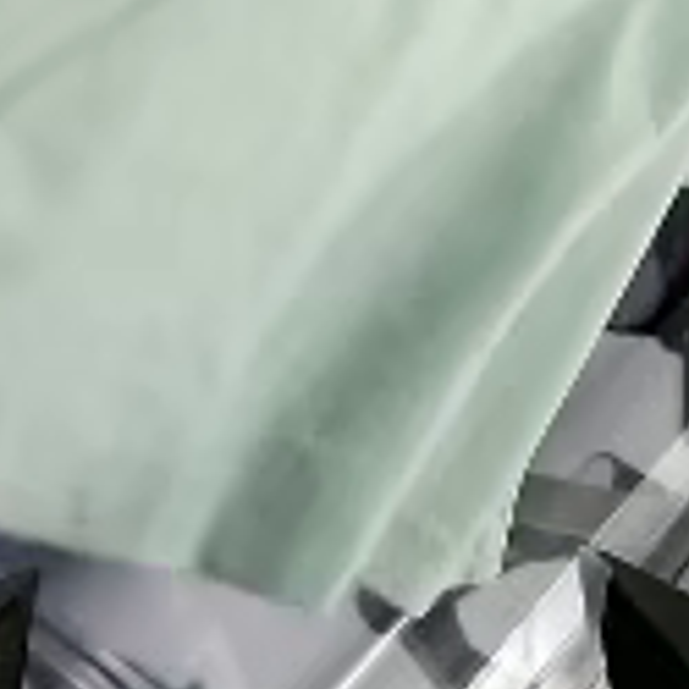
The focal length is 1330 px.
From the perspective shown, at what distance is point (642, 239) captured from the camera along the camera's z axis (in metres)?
0.379

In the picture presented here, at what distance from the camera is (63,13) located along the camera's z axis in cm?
20.3

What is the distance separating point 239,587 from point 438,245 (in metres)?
0.090

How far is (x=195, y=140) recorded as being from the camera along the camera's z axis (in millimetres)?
235

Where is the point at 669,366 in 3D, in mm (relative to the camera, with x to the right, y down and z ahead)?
(105, 7, 432)

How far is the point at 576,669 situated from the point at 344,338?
0.650 ft

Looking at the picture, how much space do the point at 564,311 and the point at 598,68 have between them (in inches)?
2.66

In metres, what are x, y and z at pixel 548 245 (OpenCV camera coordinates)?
(0.051, -0.025, 0.332)

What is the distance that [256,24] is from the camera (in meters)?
0.235

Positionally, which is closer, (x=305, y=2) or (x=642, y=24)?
(x=305, y=2)

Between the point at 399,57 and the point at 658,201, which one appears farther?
the point at 658,201

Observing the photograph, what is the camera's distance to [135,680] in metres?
0.274

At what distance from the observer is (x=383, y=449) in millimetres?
310

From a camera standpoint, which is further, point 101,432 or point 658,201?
point 658,201

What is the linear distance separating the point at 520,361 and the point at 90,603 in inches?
5.83

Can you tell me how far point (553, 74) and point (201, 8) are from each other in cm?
12.0

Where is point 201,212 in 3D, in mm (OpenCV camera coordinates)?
(-26, -24, 243)

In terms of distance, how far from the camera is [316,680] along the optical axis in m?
0.330

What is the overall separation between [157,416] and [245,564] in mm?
53

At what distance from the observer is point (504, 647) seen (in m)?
0.394

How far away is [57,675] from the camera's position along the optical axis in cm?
25.7
